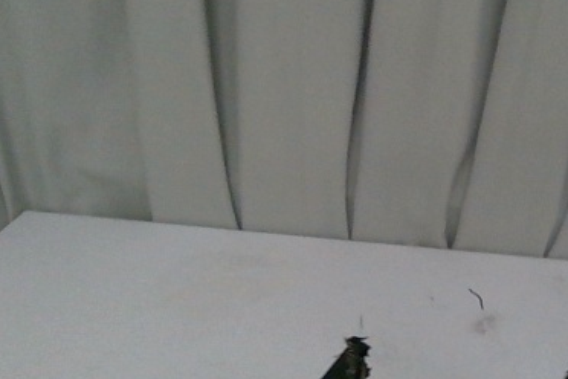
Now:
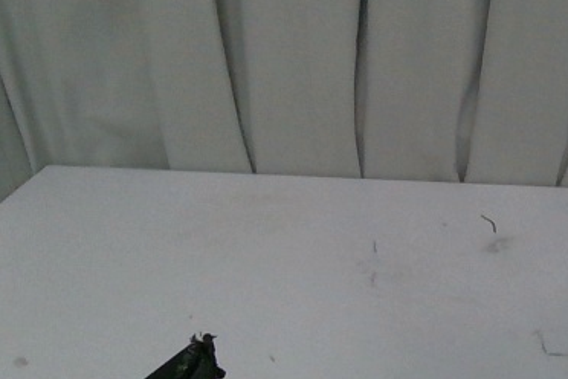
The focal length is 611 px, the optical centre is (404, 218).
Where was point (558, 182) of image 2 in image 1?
[546, 253]
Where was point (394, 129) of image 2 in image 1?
[386, 195]
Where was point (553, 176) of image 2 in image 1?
[542, 247]
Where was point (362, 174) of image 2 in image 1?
[350, 236]
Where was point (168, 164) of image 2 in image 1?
[152, 216]
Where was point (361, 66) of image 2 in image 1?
[355, 134]
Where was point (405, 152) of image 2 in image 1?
[395, 217]
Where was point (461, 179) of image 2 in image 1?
[449, 246]
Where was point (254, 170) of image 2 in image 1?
[240, 226]
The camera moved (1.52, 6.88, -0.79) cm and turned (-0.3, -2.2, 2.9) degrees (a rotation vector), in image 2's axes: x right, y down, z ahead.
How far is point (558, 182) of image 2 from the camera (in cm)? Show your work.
In image 1: (546, 253)
Lens distortion: small
Corrected for the turn = (546, 253) rotated by (0.3, 2.2, -2.9) degrees = (572, 242)
Disparity in y = 242 - 182 = 60 px
Pixels from centre = 242 - 218 = 24 px
Depth = (focal length * move down - pixels from centre * move ahead) / disparity = (611 * 6.88 - 24 * (-0.79)) / 60 = (4203.68 - (-18.96)) / 60 = 4222.64 / 60 = 70.4 cm
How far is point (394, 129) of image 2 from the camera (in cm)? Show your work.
In image 1: (386, 195)
Lens distortion: small
Corrected for the turn = (386, 195) rotated by (0.3, 2.2, -2.9) degrees = (408, 192)
Disparity in y = 192 - 129 = 63 px
Pixels from centre = 192 - 218 = -26 px
Depth = (focal length * move down - pixels from centre * move ahead) / disparity = (611 * 6.88 - (-26) * (-0.79)) / 63 = (4203.68 - 20.54) / 63 = 4183.14 / 63 = 66.4 cm
